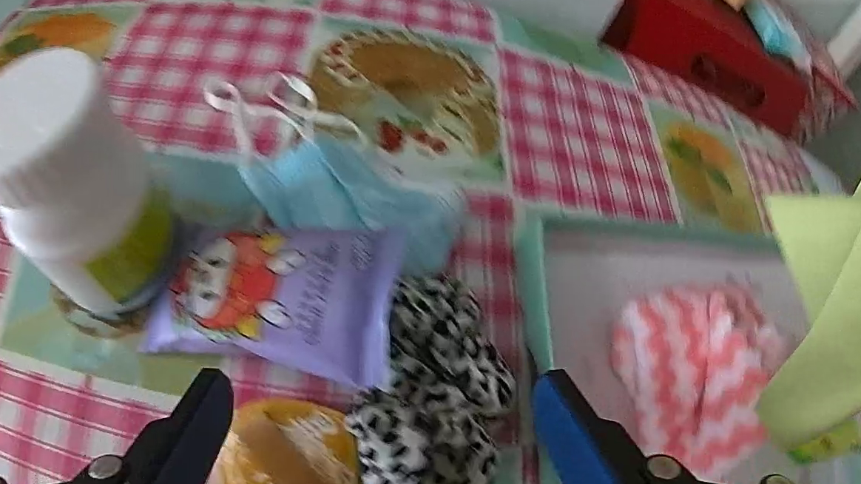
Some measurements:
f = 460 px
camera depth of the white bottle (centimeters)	9
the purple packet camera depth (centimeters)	16
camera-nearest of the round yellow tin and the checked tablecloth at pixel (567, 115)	round yellow tin
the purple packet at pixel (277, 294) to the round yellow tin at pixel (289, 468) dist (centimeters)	6
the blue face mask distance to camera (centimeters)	19
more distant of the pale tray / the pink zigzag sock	pale tray
